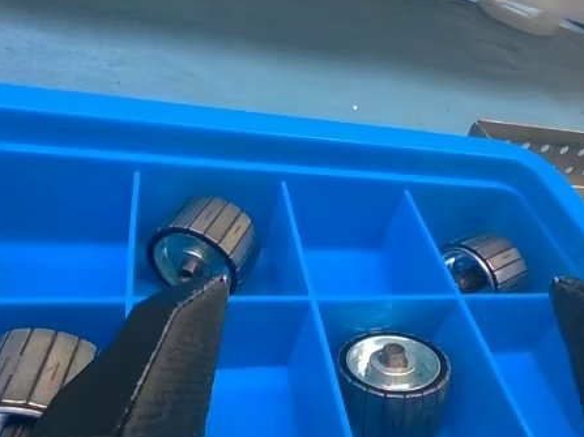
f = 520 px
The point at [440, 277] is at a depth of 17.9cm.
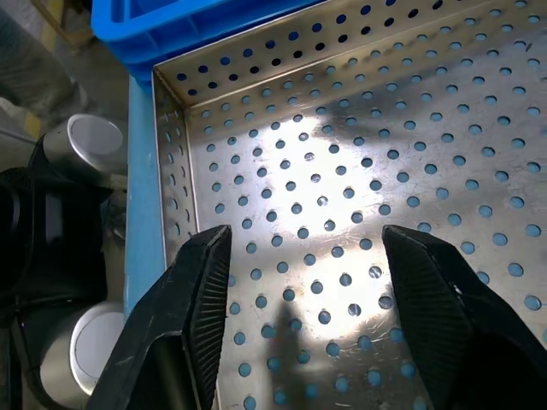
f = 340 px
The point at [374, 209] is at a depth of 16.4cm.
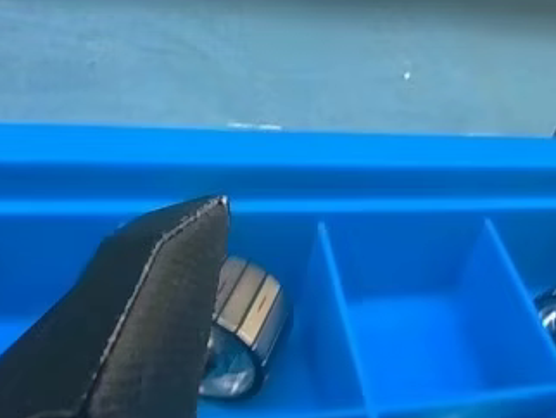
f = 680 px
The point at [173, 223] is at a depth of 9.1cm.
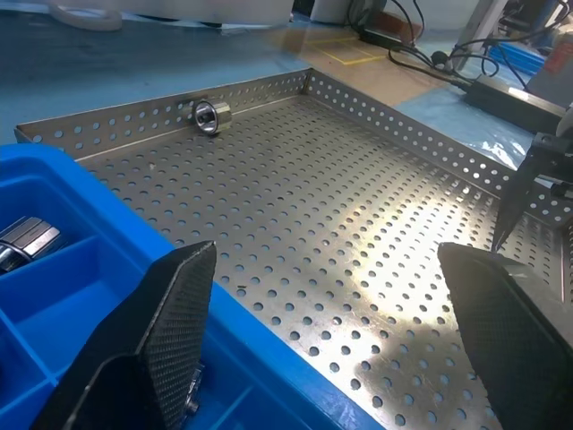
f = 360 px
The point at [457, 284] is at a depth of 9.3cm.
